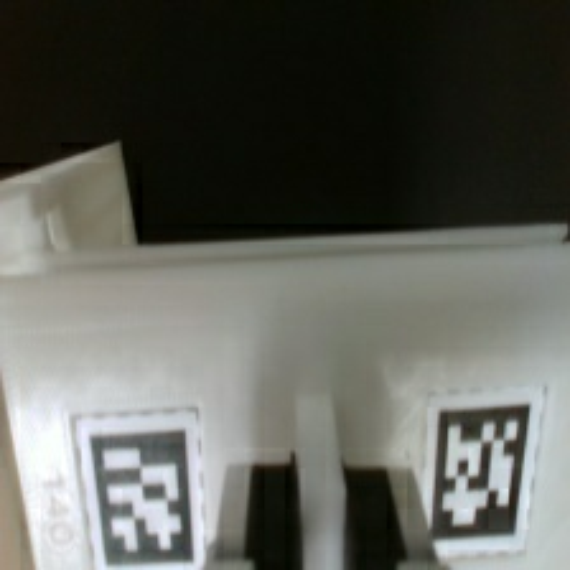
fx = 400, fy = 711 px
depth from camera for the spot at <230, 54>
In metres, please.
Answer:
I'd estimate 0.139 m.
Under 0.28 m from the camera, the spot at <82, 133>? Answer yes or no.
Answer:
yes
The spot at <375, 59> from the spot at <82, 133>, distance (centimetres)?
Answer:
10.3 cm
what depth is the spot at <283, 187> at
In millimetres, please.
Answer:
Looks like 147 mm.
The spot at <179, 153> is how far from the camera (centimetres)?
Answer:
14.3 cm.
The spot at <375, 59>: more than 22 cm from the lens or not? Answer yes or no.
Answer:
no
